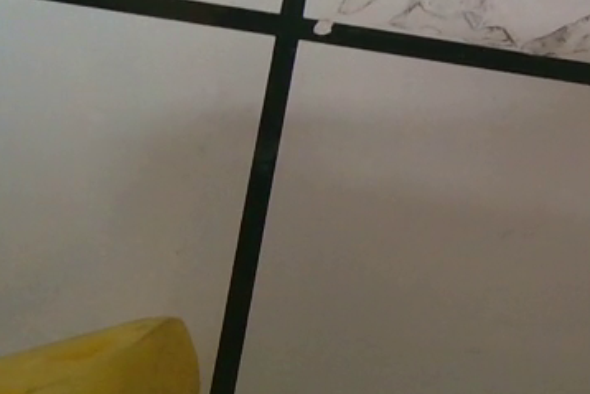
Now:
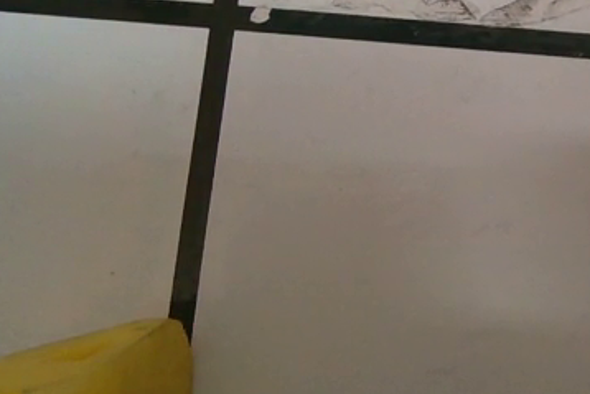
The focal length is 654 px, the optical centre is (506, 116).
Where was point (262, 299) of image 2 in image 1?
[315, 282]
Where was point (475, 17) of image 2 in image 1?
[516, 44]
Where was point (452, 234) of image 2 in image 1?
[485, 234]
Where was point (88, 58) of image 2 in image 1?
[160, 55]
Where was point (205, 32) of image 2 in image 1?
[271, 39]
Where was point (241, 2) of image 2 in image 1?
[306, 14]
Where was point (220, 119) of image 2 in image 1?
[282, 120]
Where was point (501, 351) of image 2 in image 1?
[523, 337]
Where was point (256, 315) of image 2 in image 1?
[308, 296]
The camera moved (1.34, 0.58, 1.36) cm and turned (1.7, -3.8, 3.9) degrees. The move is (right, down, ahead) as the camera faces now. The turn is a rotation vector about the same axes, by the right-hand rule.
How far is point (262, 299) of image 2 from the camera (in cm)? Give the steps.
In image 1: (315, 282)
Lens distortion: small
Corrected for the turn = (315, 282) rotated by (-1.7, 3.8, -3.9) degrees = (372, 311)
Shift in x = 372 - 262 = 110 px
Pixels from centre = 372 - 506 = -134 px
Depth = (focal length * move right - pixels from centre * move ahead) / shift = (654 * 1.34 - (-134) * 1.36) / 110 = (876.36 - (-182.24)) / 110 = 1058.6 / 110 = 9.6 cm
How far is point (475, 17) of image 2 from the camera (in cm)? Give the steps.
In image 1: (516, 44)
Lens distortion: small
Corrected for the turn = (516, 44) rotated by (-1.7, 3.8, -3.9) degrees = (555, 61)
Shift in x = 555 - 475 = 80 px
Pixels from centre = 555 - 506 = 49 px
Depth = (focal length * move right - pixels from centre * move ahead) / shift = (654 * 1.34 - 49 * 1.36) / 80 = (876.36 - 66.64) / 80 = 809.72 / 80 = 10.1 cm
